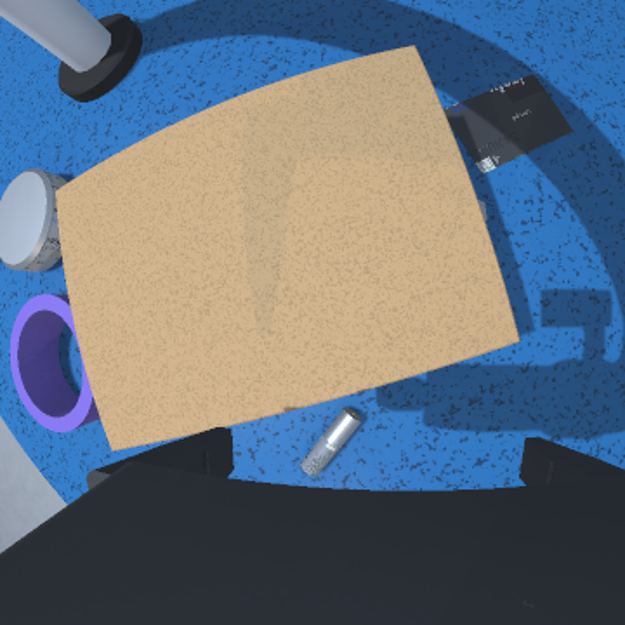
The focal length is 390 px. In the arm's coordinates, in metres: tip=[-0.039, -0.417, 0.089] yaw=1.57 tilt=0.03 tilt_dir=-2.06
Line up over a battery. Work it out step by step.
Battery: pixel (330, 441)
Where the gripper would land: (379, 386)
Offset right in the picture: about -0.028 m
Offset up in the picture: about -0.034 m
Picture right, in the arm's axes = (cos(yaw), sin(yaw)) = (cos(1.57), sin(1.57)) = (0.001, 1.000)
Picture up, in the arm's axes = (-sin(yaw), cos(yaw)) = (-1.000, 0.001)
Move = offset right * picture right + offset up * picture up = -0.028 * (0.001, 1.000) + (-0.034) * (-1.000, 0.001) = (0.034, -0.028) m
Target = tip + move = (-0.039, -0.417) + (0.034, -0.028) = (-0.005, -0.445) m
Length of the move = sqrt(0.034^2 + (-0.028)^2) = 0.044 m
Lined up to begin with (within 0.02 m)? 0.044 >= 0.02, so no
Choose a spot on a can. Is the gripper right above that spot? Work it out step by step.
Can: pixel (30, 223)
Where the gripper would land: (379, 386)
Offset right in the picture: about -0.274 m
Offset up in the picture: about 0.107 m
Picture right, in the arm's axes = (cos(yaw), sin(yaw)) = (cos(1.57), sin(1.57)) = (0.001, 1.000)
Picture up, in the arm's axes = (-sin(yaw), cos(yaw)) = (-1.000, 0.001)
Move = offset right * picture right + offset up * picture up = -0.274 * (0.001, 1.000) + 0.107 * (-1.000, 0.001) = (-0.107, -0.274) m
Target = tip + move = (-0.039, -0.417) + (-0.107, -0.274) = (-0.146, -0.691) m
Length of the move = sqrt((-0.107)^2 + (-0.274)^2) = 0.294 m
Lined up (within 0.02 m)? 0.294 >= 0.02, so no
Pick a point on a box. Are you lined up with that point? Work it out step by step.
Box: pixel (280, 254)
Where the gripper would land: (379, 386)
Offset right in the picture: about -0.044 m
Offset up in the picture: about 0.072 m
Picture right, in the arm's axes = (cos(yaw), sin(yaw)) = (cos(1.57), sin(1.57)) = (0.001, 1.000)
Picture up, in the arm's axes = (-sin(yaw), cos(yaw)) = (-1.000, 0.001)
Move = offset right * picture right + offset up * picture up = -0.044 * (0.001, 1.000) + 0.072 * (-1.000, 0.001) = (-0.072, -0.044) m
Target = tip + move = (-0.039, -0.417) + (-0.072, -0.044) = (-0.111, -0.461) m
Length of the move = sqrt((-0.072)^2 + (-0.044)^2) = 0.084 m
Lined up (within 0.02 m)? 0.084 >= 0.02, so no
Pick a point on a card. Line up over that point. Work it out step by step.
Card: pixel (507, 122)
Where the gripper would land: (379, 386)
Offset right in the picture: about 0.084 m
Offset up in the picture: about 0.186 m
Picture right, in the arm's axes = (cos(yaw), sin(yaw)) = (cos(1.57), sin(1.57)) = (0.001, 1.000)
Picture up, in the arm's axes = (-sin(yaw), cos(yaw)) = (-1.000, 0.001)
Move = offset right * picture right + offset up * picture up = 0.084 * (0.001, 1.000) + 0.186 * (-1.000, 0.001) = (-0.186, 0.084) m
Target = tip + move = (-0.039, -0.417) + (-0.186, 0.084) = (-0.225, -0.333) m
Length of the move = sqrt((-0.186)^2 + 0.084^2) = 0.204 m
Lined up to begin with (within 0.02 m)? 0.204 >= 0.02, so no
